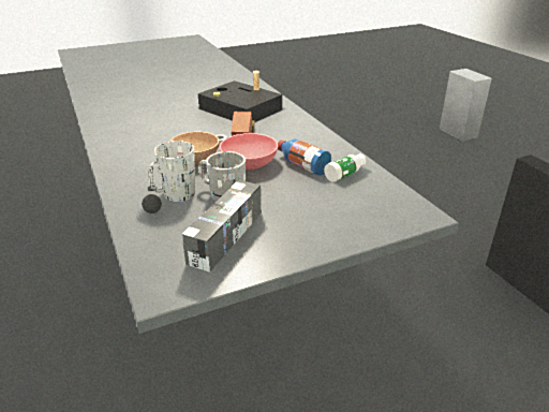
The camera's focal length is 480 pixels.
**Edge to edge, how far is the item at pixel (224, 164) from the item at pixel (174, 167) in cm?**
Approx. 1.1cm

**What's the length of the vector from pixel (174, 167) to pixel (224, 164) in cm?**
Approx. 13.1cm

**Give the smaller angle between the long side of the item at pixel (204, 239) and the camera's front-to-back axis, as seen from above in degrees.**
Approx. 25°

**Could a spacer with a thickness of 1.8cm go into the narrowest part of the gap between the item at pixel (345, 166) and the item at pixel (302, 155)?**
No

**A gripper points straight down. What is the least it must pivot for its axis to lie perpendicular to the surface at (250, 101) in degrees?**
Approx. 2°

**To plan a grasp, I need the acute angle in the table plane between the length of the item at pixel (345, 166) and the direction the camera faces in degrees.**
Approx. 51°

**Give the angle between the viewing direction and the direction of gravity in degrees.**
Approx. 57°

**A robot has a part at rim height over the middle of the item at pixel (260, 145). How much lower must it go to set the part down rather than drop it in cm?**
Approx. 5.0cm

